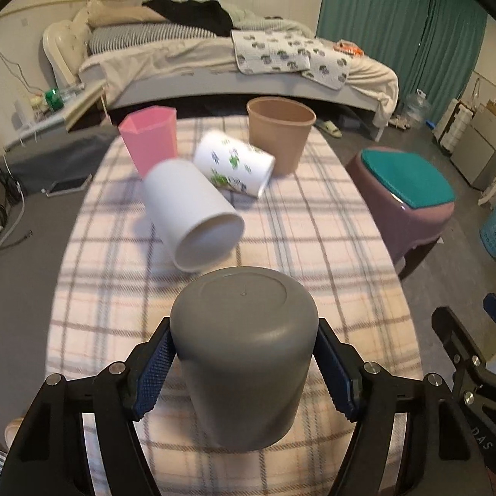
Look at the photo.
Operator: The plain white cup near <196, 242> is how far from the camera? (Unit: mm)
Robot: 228mm
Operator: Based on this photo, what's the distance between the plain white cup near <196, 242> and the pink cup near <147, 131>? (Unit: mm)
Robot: 131mm
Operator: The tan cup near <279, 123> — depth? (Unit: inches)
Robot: 9.1in
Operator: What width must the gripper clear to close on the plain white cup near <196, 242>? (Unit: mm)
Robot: 65mm
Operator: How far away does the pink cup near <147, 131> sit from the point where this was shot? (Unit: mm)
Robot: 205mm
